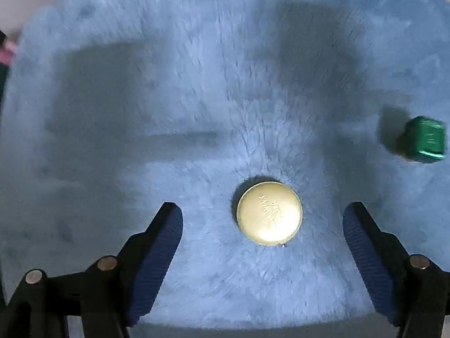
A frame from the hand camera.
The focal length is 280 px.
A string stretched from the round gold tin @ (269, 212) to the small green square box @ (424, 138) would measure 0.150 metres.
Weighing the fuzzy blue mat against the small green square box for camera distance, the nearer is the small green square box.
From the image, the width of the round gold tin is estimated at 0.054 metres.
